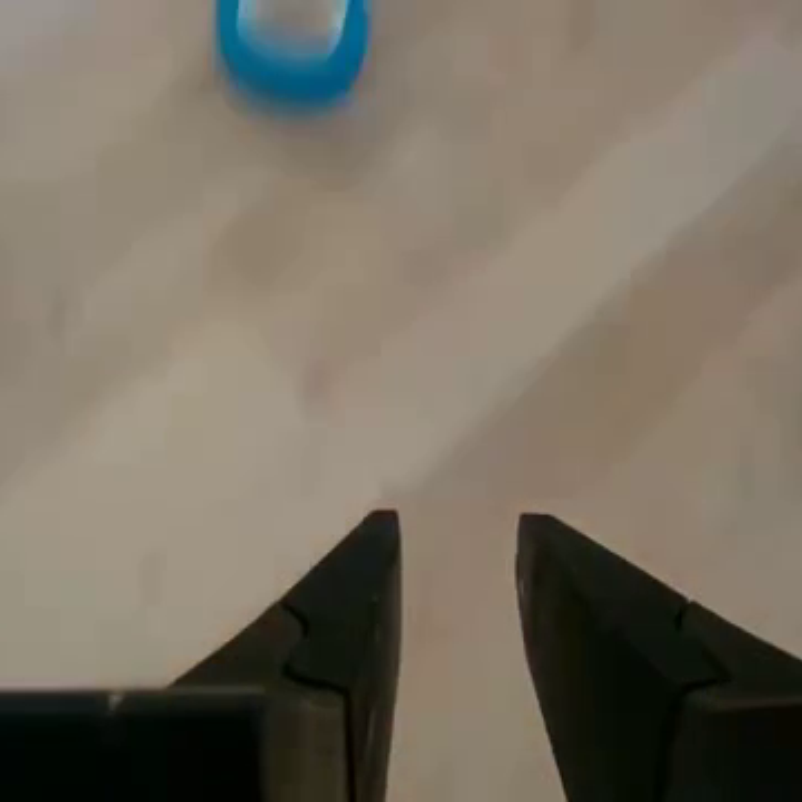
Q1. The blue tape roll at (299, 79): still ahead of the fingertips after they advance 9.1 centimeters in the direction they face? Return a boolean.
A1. True

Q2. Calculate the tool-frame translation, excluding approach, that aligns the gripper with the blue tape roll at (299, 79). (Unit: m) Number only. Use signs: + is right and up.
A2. [-0.045, 0.081]

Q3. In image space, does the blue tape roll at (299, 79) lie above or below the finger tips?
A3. Above

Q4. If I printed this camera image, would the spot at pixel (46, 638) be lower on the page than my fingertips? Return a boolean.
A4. True

